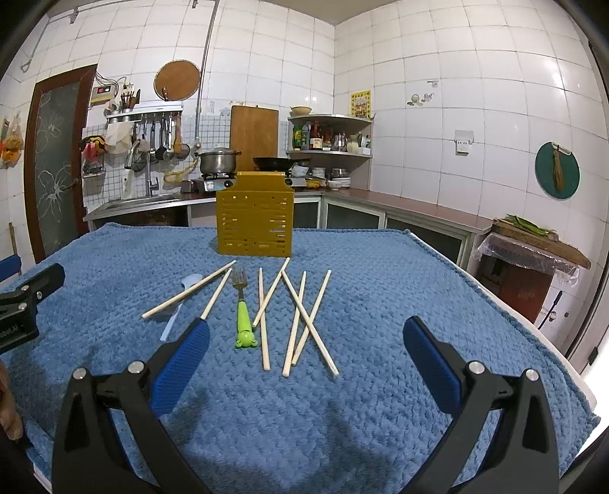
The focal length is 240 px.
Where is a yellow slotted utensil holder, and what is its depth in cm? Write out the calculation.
Pixel: (254, 225)
Edge pixels: (216, 213), (293, 215)
Size in the image = √((293 - 216)² + (215 - 213)²) = 77 px
Real size ≈ 15.2 cm
Depth = focal length × real size / size in the image = 240 × 15.2 / 77 = 47.4 cm
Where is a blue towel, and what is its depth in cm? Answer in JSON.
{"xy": [380, 289], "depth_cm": 36.2}
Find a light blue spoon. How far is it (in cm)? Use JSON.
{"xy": [179, 303], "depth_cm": 28.1}
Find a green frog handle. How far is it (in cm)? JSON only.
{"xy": [242, 311], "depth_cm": 27.5}
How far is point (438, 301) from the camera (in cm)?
32.4
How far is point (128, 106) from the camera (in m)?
1.04
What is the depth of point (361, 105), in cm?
182.4
